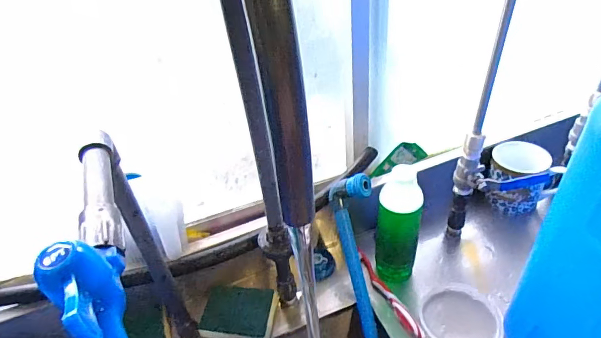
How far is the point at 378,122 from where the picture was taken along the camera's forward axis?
0.72 meters

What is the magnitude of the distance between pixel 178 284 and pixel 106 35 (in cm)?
63.9

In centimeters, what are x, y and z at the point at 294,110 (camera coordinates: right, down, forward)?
(-0.3, -2.8, 18.5)

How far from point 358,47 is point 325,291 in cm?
40.0

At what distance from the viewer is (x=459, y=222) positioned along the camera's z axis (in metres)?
0.65

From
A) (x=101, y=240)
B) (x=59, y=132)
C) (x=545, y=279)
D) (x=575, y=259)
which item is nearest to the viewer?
(x=101, y=240)

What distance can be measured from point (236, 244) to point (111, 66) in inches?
23.82

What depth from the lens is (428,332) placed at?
550mm

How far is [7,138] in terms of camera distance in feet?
2.34

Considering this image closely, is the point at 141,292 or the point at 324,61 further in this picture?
the point at 324,61

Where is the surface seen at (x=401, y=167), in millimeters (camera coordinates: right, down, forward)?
(136, -2, 524)

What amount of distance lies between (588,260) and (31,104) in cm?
90.5

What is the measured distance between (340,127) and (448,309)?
0.35 meters

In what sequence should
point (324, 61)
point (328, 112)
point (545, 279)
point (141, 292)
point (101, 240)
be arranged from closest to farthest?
1. point (101, 240)
2. point (545, 279)
3. point (141, 292)
4. point (324, 61)
5. point (328, 112)

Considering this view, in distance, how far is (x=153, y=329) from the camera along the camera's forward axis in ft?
1.82

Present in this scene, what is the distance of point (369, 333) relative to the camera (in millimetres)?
576

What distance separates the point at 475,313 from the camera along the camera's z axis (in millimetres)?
562

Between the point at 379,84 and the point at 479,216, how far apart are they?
0.30m

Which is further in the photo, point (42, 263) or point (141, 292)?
point (141, 292)

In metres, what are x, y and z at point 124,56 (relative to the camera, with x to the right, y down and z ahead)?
(-0.425, -0.273, 0.951)

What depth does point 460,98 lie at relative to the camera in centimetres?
72.0

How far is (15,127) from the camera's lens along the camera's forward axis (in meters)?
0.73

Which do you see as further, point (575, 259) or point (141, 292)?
point (141, 292)
